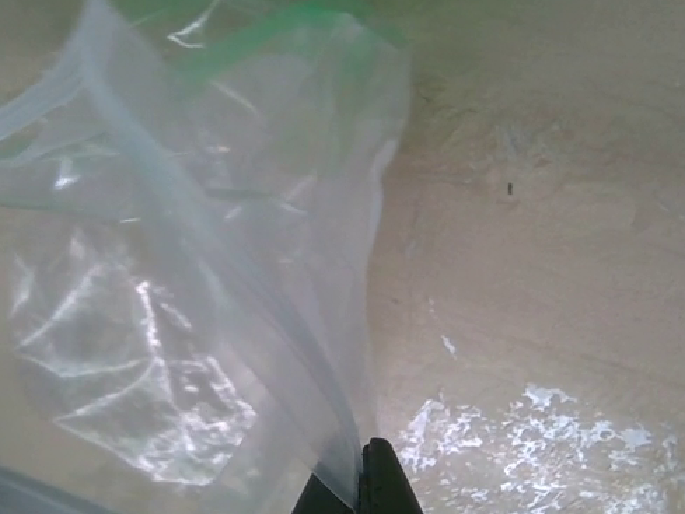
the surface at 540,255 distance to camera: 21.9cm
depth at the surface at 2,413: 32.1cm
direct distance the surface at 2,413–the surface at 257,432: 16.9cm
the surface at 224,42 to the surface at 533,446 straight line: 22.2cm
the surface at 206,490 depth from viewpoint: 28.0cm
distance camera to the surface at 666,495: 20.9cm
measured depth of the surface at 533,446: 22.5cm
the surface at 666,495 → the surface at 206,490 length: 21.2cm
